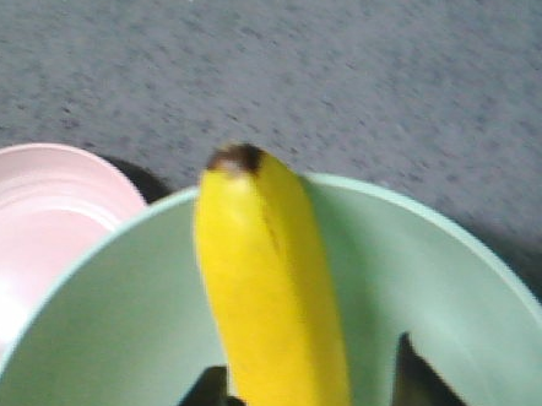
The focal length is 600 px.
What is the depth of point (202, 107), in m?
0.336
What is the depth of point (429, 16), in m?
0.311
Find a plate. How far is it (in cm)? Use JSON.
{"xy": [5, 223], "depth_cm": 34.8}
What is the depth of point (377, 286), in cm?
23.5
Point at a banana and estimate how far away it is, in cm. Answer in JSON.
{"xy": [259, 245], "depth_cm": 17.2}
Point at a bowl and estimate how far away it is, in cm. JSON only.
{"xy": [119, 340], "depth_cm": 23.8}
